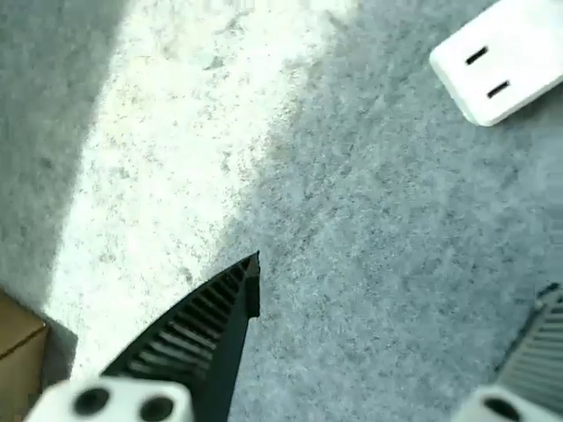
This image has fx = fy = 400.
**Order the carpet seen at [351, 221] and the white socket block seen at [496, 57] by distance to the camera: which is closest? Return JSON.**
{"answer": "white socket block"}

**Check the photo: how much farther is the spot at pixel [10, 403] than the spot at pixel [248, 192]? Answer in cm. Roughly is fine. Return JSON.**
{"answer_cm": 5}

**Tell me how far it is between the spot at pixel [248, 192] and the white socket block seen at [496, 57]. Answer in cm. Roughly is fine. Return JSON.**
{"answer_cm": 10}

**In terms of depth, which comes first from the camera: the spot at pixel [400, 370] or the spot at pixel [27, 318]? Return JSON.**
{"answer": "spot at pixel [400, 370]"}

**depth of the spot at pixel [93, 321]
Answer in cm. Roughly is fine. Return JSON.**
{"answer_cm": 23}

